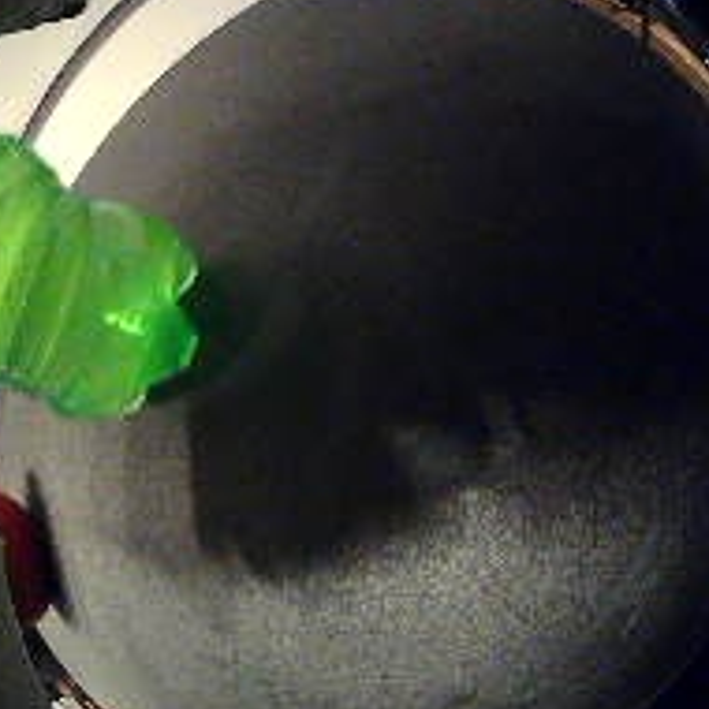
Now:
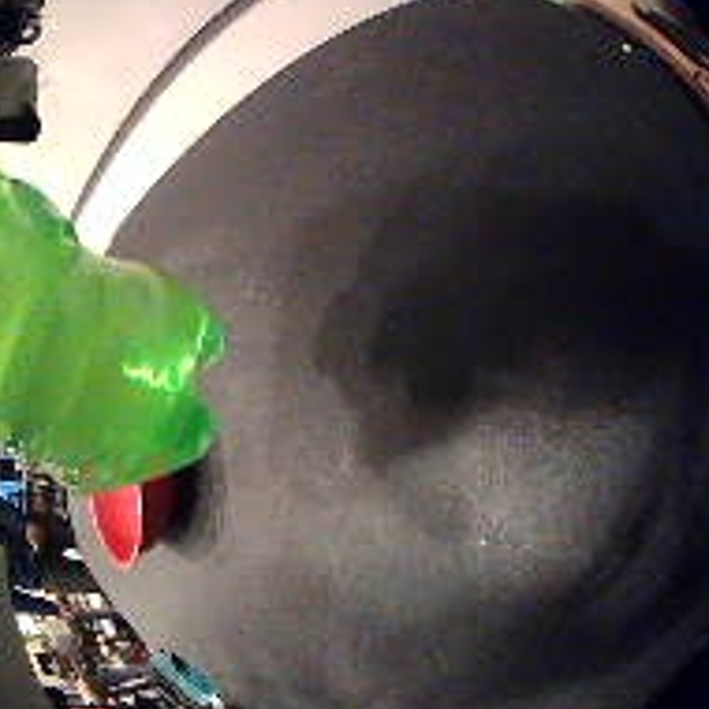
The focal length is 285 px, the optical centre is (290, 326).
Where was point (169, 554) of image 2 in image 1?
[60, 627]
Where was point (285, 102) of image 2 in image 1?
[113, 147]
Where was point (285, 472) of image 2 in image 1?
[80, 552]
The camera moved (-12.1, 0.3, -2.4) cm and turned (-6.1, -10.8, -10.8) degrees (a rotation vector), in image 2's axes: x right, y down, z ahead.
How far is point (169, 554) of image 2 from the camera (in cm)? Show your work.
Match in image 1: (60, 627)
Lens distortion: too large to triangulate
Depth by eye ≈ 22.1 cm
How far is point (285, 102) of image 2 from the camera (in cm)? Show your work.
Match in image 1: (113, 147)
Lens distortion: too large to triangulate
Depth by eye ≈ 33.4 cm
